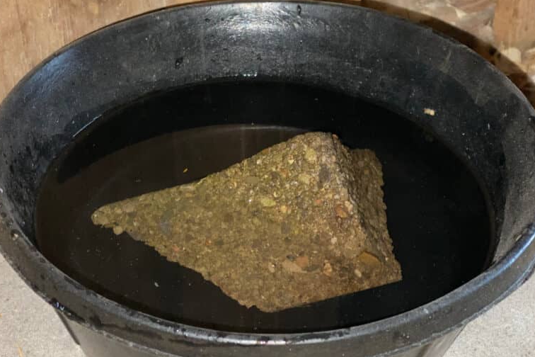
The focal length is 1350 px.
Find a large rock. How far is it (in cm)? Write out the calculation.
Position in the image: (272, 224)
Edge pixels: (97, 224), (386, 222)
Apparent size = sqrt((386 - 97)**2 + (224 - 222)**2) = 289 px
Actual size ~ 18.1 cm
Depth = focal length * actual size / apparent size = 1350 * 18.1 / 289 = 84.6 cm
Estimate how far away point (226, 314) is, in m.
0.791
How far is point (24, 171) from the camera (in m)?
0.848
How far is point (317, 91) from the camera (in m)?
0.947
